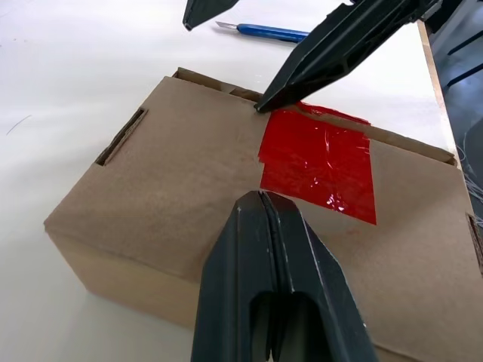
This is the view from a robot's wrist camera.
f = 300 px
Does the tape measure less than 2 cm from side to side?
A) No B) Yes
A
Now find how far the tape is from the blue cutter.
A) 21.9 cm B) 15.3 cm C) 31.2 cm
A
Which would the camera see as farther away: the tape or the blue cutter?
A) the blue cutter B) the tape
A
